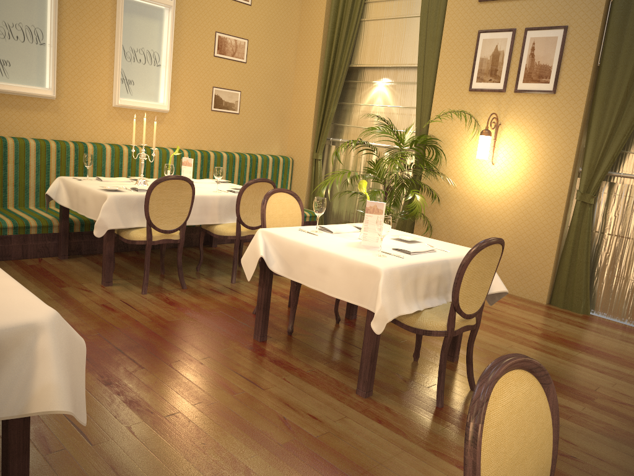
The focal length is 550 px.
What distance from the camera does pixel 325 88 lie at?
7339 mm

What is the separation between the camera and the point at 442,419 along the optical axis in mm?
2881

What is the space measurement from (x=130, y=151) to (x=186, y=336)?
3181 mm

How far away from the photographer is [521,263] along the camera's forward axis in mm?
5551

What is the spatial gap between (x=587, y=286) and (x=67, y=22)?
570 centimetres

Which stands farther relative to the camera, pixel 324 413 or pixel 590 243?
pixel 590 243

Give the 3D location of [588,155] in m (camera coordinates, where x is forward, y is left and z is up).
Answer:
(5.07, -2.51, 0.76)

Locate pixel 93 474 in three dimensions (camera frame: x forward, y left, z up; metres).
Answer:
(2.13, 0.87, -0.92)

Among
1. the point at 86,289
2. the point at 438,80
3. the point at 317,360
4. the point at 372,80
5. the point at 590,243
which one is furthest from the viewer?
the point at 372,80

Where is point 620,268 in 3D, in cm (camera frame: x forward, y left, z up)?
(508, -280, -28)

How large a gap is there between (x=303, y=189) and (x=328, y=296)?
314 centimetres

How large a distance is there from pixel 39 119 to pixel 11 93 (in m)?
0.34

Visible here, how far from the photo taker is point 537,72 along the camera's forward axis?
17.5 ft

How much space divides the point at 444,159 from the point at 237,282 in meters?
2.75

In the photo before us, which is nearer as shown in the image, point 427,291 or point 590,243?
point 427,291

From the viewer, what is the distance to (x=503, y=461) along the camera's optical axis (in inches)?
44.5

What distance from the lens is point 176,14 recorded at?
630 centimetres

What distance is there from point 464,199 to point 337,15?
3000 mm

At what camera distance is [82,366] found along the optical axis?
1.84 metres

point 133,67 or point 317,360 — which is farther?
point 133,67

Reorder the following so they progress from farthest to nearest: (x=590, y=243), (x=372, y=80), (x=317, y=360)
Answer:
(x=372, y=80) → (x=590, y=243) → (x=317, y=360)

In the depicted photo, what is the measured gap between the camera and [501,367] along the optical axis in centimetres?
117

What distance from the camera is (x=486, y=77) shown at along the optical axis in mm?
5699
